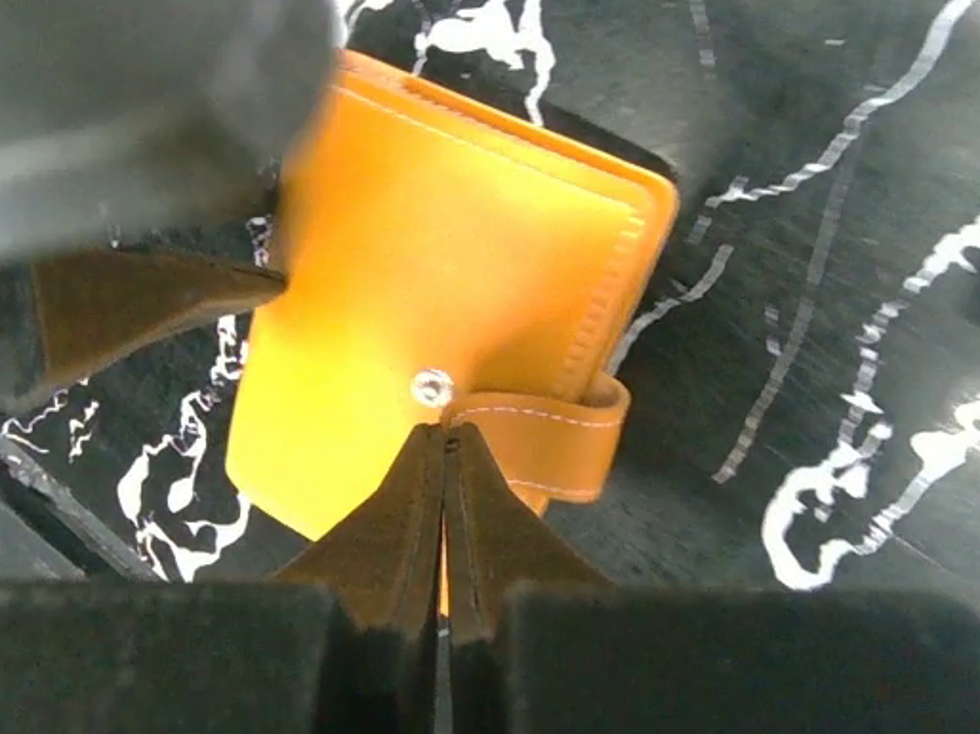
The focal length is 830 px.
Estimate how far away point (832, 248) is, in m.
0.143
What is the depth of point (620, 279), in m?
0.148
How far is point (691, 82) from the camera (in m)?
0.144
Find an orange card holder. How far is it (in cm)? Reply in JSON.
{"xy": [473, 233], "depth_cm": 15.4}
